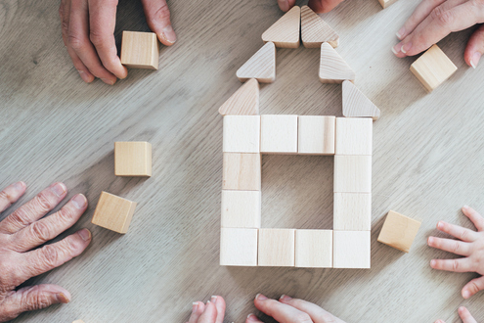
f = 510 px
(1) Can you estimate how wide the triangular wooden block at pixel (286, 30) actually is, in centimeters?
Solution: The triangular wooden block at pixel (286, 30): about 3.3 cm.
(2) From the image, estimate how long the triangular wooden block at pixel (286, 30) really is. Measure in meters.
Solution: 0.047 m end to end.
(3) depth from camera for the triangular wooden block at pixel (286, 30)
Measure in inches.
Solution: 21.3 in.
